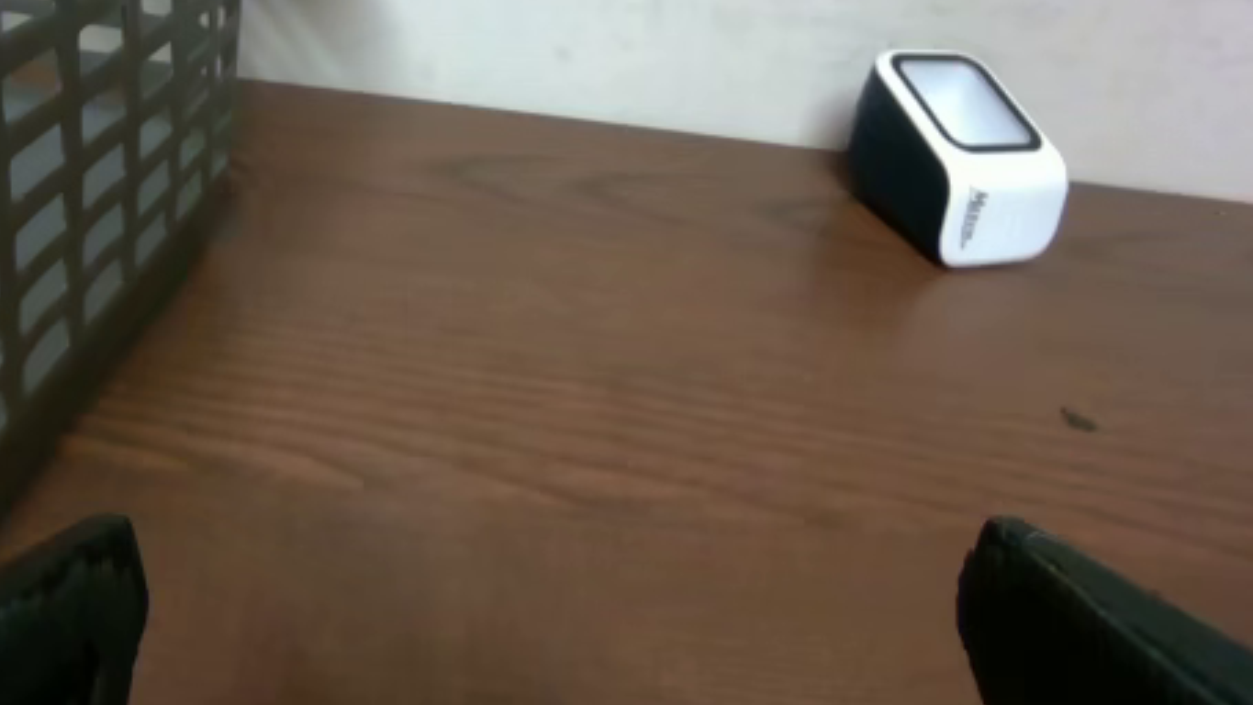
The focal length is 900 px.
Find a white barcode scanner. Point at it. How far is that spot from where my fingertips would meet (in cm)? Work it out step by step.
Where the fingertips would meet: at (537, 565), depth ≈ 9.5 cm
White barcode scanner: at (959, 166), depth ≈ 48.0 cm
Forward = object depth - fingertip depth = 48.0 - 9.5 = 38.5 cm
Right of the fingertips ≈ 22.3 cm
Down from the fingertips ≈ -7.8 cm
Straight-line distance = √(forward² + right² + down²) = √(38.5² + 22.3² + (-7.8)²) = 45.2 cm
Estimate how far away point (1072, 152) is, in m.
0.633
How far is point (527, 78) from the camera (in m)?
0.609
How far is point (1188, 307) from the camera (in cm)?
50.9
